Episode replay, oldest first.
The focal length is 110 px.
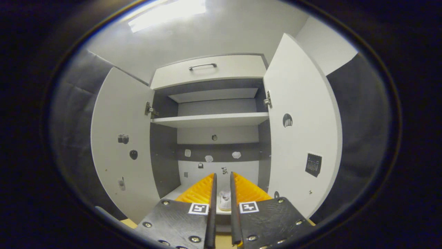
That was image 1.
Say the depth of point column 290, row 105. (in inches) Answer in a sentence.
Point column 290, row 105 sits about 8.2 in away.
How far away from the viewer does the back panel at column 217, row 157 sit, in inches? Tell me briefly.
24.6 in or so.
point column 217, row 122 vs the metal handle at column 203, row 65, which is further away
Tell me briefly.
Point column 217, row 122.
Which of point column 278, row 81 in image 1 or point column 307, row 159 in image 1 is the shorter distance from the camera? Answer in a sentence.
Point column 307, row 159 in image 1 is closer.
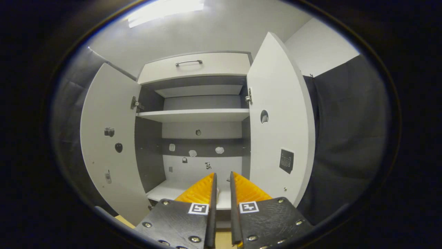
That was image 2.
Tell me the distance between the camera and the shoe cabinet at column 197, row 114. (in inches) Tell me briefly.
Roughly 16.6 in.
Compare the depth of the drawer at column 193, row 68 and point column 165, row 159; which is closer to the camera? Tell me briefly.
Going with the drawer at column 193, row 68.
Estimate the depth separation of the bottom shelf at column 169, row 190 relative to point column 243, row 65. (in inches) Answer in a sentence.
The bottom shelf at column 169, row 190 is 2.9 in farther back.
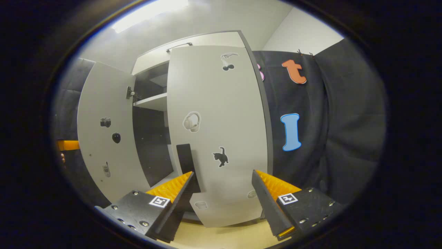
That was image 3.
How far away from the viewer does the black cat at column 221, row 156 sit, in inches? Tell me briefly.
11.8 in, roughly.
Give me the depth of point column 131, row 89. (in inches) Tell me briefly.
Roughly 13.1 in.
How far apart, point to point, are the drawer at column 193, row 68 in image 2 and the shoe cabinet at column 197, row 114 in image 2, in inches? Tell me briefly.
Roughly 8.8 in in a straight line.
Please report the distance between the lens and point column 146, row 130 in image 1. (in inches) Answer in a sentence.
I'd say 14.3 in.
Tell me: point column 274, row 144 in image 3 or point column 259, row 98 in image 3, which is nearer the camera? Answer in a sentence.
Point column 259, row 98 in image 3 is the nearer one.
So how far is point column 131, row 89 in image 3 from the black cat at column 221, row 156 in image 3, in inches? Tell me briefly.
About 18.5 in.
